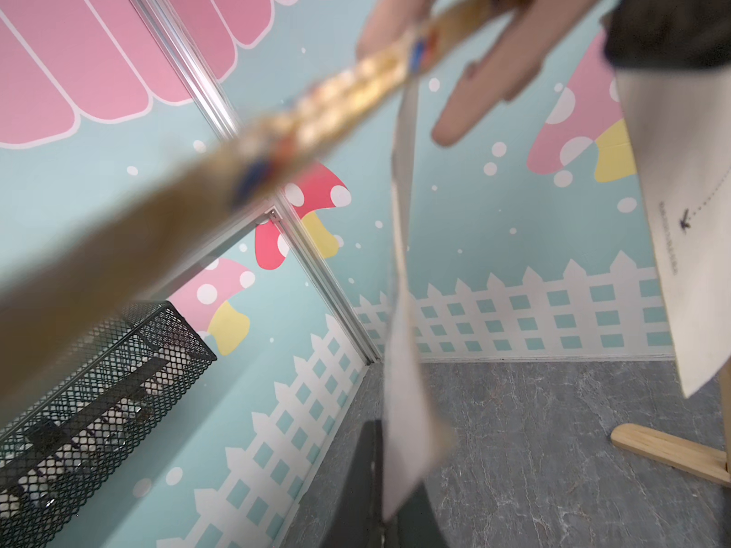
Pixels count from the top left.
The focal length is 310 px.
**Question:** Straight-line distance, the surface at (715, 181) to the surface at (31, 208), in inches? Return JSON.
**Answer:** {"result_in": 24.4}

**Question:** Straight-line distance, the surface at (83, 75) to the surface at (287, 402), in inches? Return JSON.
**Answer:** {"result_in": 22.8}

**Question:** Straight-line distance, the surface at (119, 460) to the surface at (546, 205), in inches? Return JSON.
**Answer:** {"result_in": 21.4}

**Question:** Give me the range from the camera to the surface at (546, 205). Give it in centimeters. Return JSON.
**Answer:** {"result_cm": 41.5}

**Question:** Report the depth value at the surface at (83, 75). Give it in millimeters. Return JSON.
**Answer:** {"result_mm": 445}

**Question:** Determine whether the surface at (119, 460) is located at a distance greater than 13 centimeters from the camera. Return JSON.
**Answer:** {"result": true}

